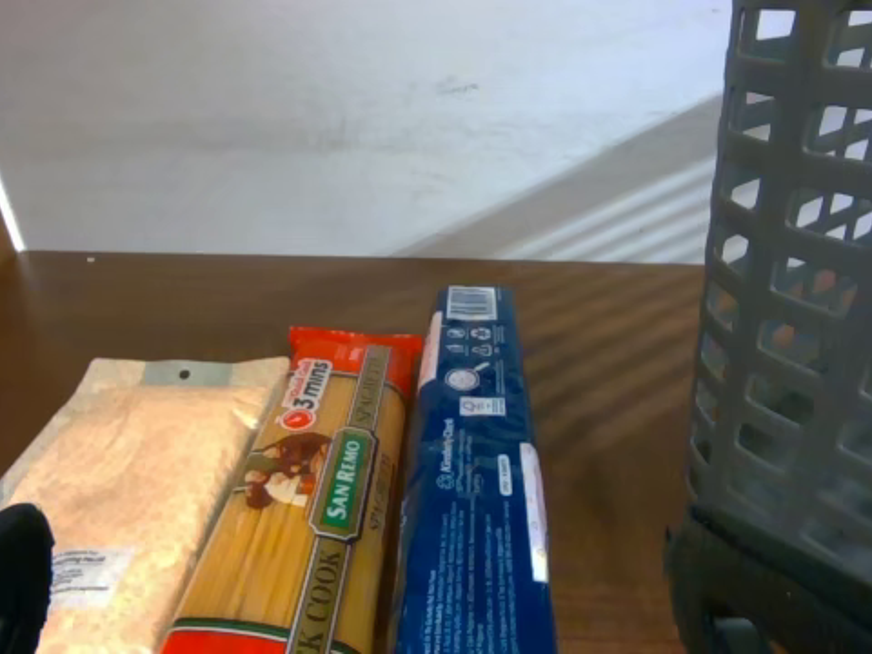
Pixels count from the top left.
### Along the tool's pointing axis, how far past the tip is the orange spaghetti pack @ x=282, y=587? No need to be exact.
about 108mm

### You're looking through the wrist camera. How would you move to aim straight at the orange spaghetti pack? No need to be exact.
left 42mm, then down 140mm

